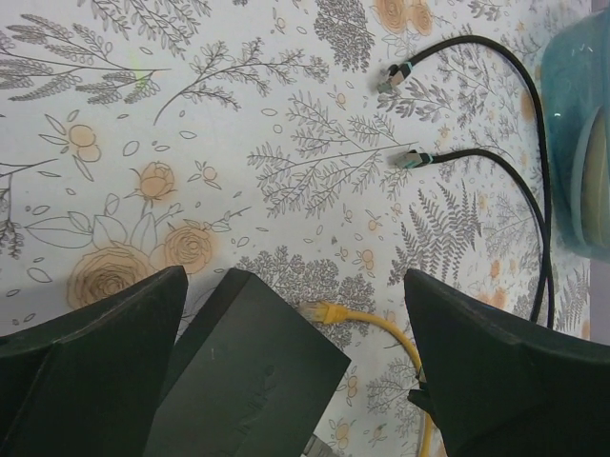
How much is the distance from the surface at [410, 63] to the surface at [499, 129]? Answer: 18.0 cm
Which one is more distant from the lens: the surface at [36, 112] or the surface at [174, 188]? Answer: the surface at [174, 188]
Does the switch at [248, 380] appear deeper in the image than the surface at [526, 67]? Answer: no
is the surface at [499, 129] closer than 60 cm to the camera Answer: yes
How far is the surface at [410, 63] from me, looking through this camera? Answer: 29.5 cm
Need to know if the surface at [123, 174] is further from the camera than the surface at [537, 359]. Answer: yes
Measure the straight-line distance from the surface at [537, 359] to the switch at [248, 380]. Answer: 15.7 cm
